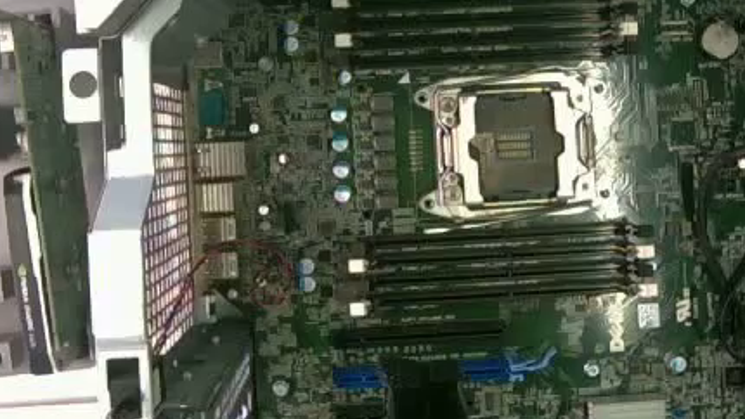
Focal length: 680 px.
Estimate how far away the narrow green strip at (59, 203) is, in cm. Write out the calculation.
Physical size ≈ 16.4 cm
Edges: (38, 17), (78, 363)
Size in the image = √((78 − 38)² + (363 − 17)²) = 348 px
Depth = focal length × physical size ÷ size in the image = 680 × 16.4 ÷ 348 = 32.0 cm
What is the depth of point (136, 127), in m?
0.23
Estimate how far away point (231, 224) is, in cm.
34.2
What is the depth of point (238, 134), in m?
0.36
